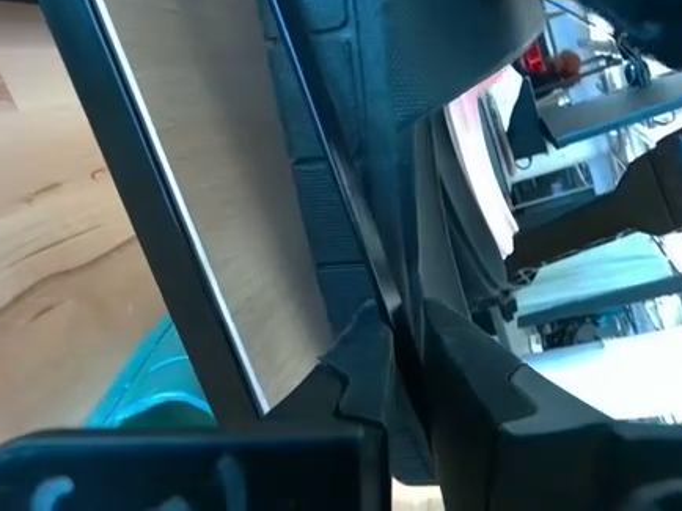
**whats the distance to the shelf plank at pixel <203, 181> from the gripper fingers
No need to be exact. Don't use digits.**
Two inches

